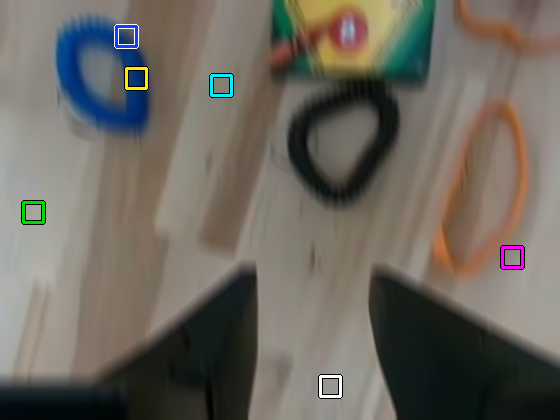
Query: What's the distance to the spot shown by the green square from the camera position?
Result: 0.233 m
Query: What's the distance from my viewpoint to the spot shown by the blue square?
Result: 0.218 m
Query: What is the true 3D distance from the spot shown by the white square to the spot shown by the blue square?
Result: 0.198 m
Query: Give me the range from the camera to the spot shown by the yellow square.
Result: 0.214 m
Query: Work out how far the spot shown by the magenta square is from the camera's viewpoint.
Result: 0.205 m
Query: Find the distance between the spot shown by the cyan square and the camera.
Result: 0.218 m
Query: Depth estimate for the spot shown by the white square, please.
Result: 0.218 m
